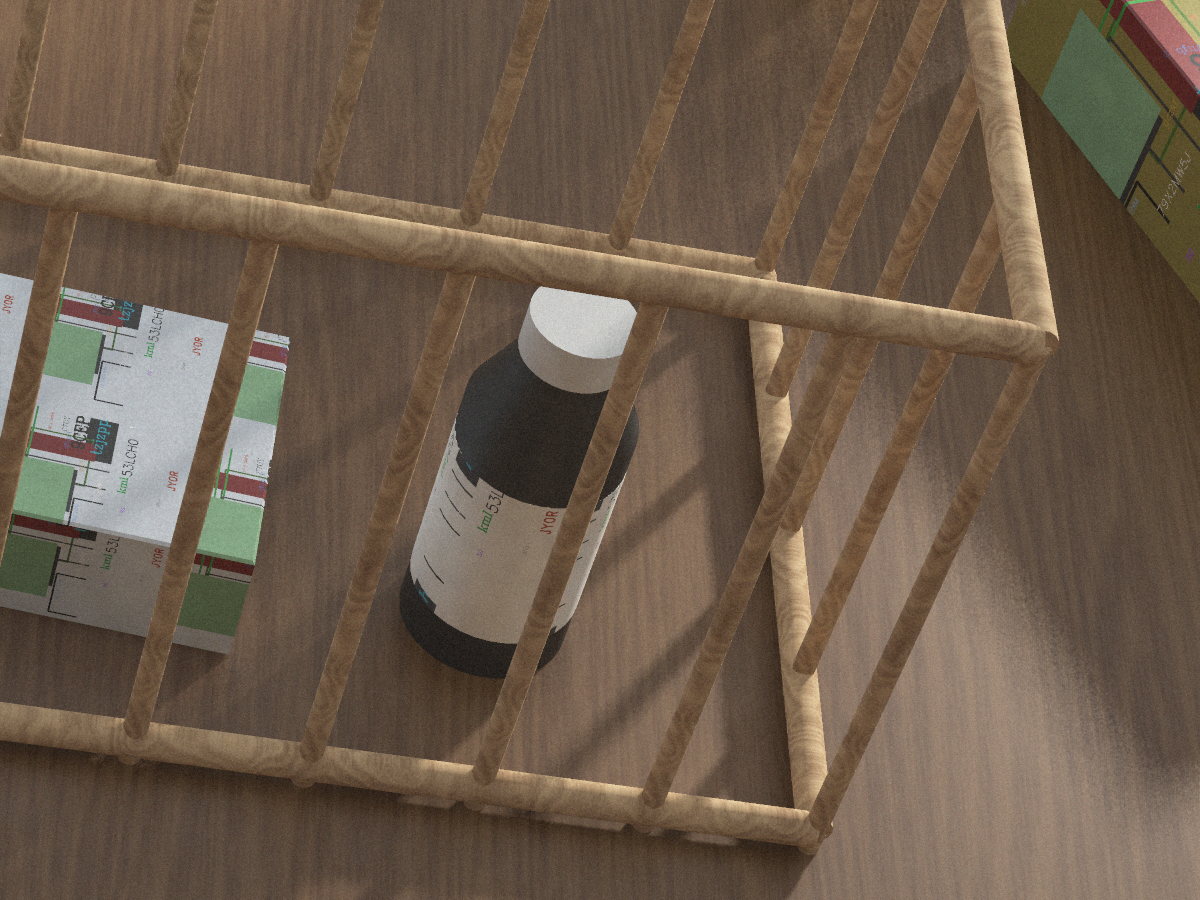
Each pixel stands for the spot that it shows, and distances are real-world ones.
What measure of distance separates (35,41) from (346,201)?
11.0cm

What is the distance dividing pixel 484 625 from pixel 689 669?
69mm

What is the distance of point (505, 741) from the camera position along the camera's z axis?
41.42 inches

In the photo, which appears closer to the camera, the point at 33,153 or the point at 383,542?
the point at 383,542

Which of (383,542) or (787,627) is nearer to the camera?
(383,542)

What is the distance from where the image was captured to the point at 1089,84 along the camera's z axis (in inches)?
52.28

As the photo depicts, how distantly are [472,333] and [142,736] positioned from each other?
20.8 centimetres

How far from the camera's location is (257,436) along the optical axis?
109.4 centimetres

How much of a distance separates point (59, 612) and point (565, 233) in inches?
9.01

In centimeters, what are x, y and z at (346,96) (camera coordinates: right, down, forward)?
(-7.5, -10.5, 118.0)

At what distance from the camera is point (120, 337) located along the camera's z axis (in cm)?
110.7

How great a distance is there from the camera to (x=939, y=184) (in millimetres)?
1066

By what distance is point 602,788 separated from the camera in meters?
1.073

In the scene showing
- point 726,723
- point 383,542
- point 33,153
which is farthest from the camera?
point 33,153

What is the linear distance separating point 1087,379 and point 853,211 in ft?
0.479

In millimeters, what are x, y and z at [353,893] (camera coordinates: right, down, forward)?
(-64, 116, 1041)

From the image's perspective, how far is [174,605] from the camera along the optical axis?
100.9cm

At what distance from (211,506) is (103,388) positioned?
49mm

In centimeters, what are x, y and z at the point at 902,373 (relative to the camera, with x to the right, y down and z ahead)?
(9.4, -2.4, 123.8)

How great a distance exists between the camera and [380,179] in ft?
4.067

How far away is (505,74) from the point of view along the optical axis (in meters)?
1.179

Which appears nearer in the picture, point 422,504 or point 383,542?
point 383,542

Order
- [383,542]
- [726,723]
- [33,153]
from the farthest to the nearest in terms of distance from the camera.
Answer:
[33,153]
[726,723]
[383,542]
